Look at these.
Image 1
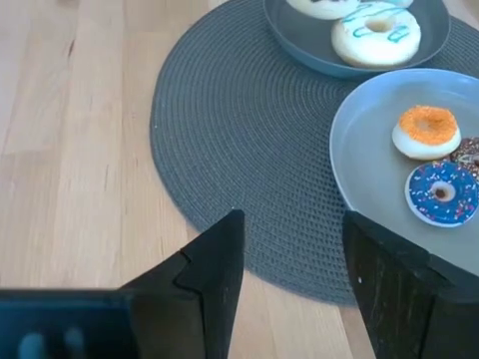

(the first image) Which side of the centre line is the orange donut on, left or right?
right
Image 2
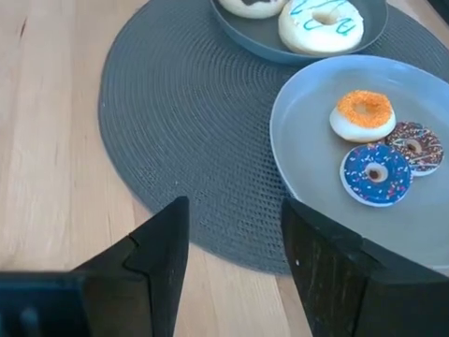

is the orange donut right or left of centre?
right
